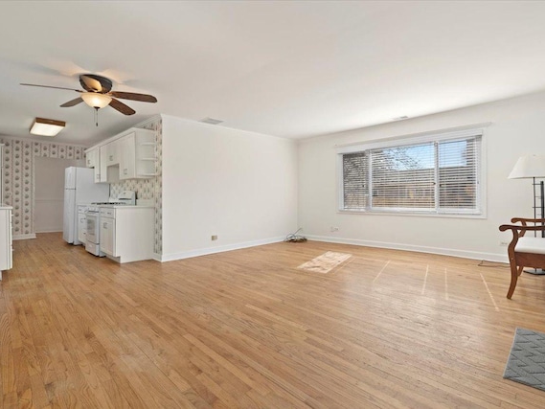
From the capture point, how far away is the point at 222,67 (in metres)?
3.07

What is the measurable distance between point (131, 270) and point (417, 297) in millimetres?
3721

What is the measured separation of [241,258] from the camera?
4.90 metres

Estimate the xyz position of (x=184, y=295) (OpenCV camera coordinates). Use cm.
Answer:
(-94, 97, 304)

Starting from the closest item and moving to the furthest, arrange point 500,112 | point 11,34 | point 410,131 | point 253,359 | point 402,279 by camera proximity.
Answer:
point 253,359, point 11,34, point 402,279, point 500,112, point 410,131

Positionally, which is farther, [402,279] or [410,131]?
[410,131]

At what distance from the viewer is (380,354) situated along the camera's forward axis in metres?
1.86

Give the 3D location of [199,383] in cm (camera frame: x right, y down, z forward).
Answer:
(-40, 99, 158)

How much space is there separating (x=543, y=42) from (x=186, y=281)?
444cm

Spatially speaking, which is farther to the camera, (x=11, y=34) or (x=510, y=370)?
(x=11, y=34)

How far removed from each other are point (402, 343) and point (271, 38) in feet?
8.70

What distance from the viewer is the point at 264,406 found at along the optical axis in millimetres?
1401

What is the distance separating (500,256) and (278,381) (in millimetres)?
4376

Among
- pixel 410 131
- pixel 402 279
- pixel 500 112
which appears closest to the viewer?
pixel 402 279

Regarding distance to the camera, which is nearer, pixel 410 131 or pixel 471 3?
pixel 471 3

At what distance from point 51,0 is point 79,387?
8.26ft

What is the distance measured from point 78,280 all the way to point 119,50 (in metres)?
2.82

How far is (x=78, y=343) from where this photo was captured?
80.4 inches

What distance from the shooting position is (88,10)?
83.0 inches

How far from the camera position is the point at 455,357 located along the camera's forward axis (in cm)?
182

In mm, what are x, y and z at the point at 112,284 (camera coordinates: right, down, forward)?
(-1948, 968, 3479)

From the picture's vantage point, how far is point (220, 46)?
2634 mm

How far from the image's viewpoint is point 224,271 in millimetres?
4028
